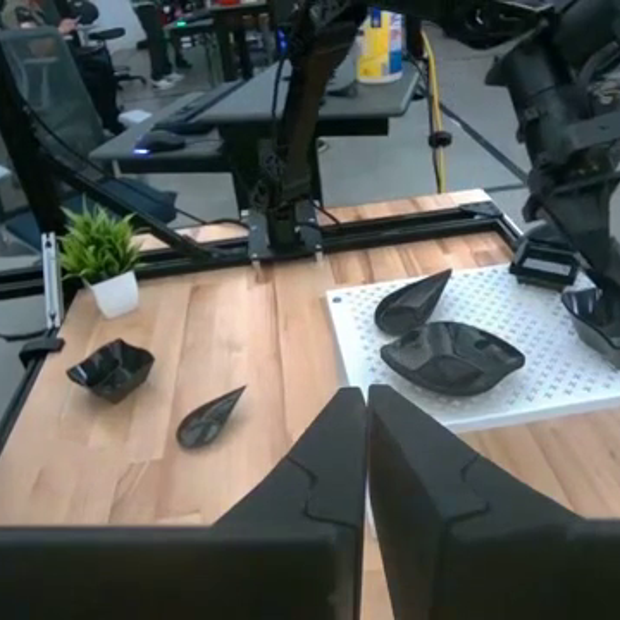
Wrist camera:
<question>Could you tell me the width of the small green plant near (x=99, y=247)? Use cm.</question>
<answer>10.4</answer>
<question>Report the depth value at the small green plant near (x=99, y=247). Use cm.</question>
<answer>78.6</answer>
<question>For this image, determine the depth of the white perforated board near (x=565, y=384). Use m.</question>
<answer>0.446</answer>
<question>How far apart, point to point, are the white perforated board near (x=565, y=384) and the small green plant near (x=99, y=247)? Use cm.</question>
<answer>62.6</answer>
